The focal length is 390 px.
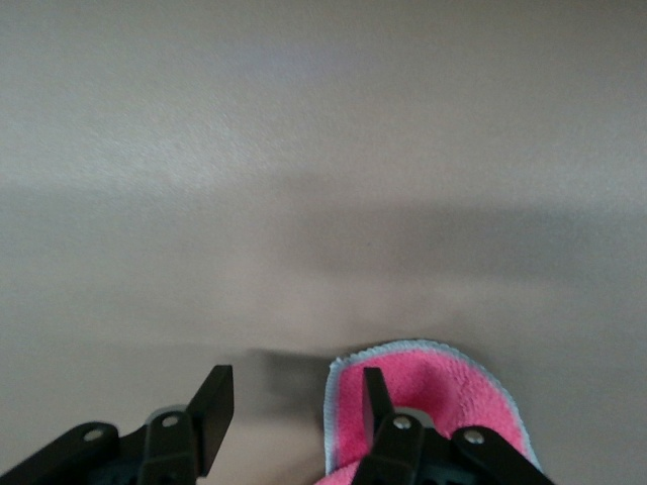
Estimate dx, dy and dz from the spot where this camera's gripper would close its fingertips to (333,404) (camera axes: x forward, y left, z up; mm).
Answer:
(8, -14, -11)

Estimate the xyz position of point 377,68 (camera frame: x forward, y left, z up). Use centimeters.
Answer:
(15.6, -2.1, 7.1)

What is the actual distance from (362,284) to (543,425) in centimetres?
10.4

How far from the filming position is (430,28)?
0.503ft

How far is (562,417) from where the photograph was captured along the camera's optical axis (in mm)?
172

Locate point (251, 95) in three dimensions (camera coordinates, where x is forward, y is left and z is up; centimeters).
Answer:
(16.1, 3.1, 6.1)

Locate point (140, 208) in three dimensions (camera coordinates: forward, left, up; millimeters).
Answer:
(170, 81, 15)

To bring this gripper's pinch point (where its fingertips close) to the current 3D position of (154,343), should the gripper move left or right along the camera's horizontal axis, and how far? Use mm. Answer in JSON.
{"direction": "left", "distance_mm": 68}

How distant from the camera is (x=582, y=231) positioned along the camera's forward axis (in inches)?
6.34

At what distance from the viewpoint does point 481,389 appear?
158 millimetres

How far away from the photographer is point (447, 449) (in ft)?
0.356

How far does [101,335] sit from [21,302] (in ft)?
0.131

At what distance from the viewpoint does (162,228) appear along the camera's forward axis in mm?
170

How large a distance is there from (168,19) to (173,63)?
0.67 inches

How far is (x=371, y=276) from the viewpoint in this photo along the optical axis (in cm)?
16.8

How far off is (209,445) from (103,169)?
121 mm

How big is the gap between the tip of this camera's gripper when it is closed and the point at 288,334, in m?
0.023

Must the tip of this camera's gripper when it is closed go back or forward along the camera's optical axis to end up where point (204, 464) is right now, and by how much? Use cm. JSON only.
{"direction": "back", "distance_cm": 4.3}

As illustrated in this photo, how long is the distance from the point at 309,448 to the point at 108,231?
13.4cm

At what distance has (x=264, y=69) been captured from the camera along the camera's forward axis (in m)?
0.159

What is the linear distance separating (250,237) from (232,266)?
1.5 centimetres

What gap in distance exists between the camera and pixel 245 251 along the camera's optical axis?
0.170m
